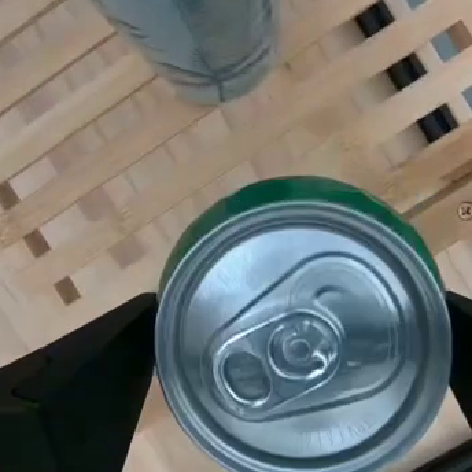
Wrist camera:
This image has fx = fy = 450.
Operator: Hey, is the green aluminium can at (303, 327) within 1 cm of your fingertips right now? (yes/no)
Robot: no
